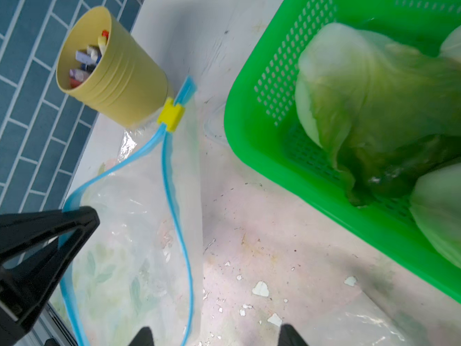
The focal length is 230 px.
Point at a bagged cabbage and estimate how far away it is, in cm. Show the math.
Position in the image: (391, 110)
Edges: (342, 24), (435, 165)
Span in pixels = sqrt((435 - 342)**2 + (165 - 24)**2) = 169 px
Physical span ~ 13.9 cm
Depth = focal length * physical span / span in pixels = 230 * 13.9 / 169 = 18.9 cm
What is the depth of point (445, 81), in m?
0.170
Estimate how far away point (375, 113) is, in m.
0.182
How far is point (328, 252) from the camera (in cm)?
26.8
